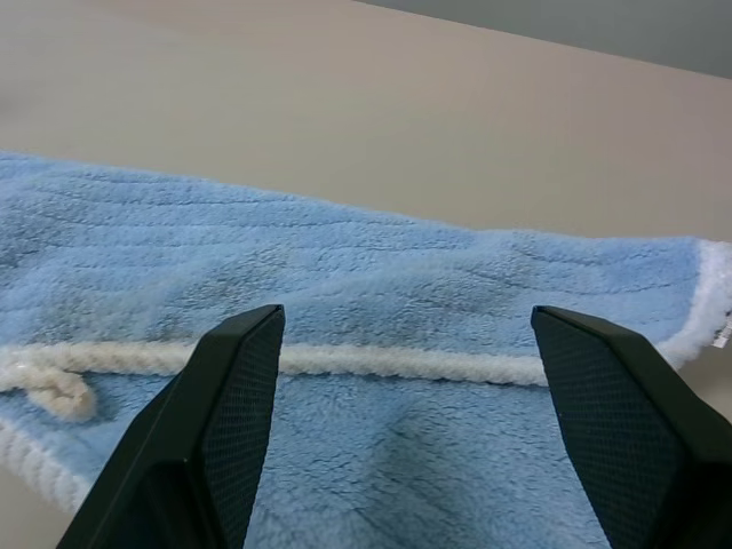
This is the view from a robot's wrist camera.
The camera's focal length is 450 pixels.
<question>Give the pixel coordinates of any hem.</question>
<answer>(378, 364)</answer>
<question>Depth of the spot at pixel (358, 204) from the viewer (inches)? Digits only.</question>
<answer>8.4</answer>
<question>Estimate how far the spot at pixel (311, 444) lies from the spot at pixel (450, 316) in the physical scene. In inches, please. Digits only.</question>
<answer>2.5</answer>
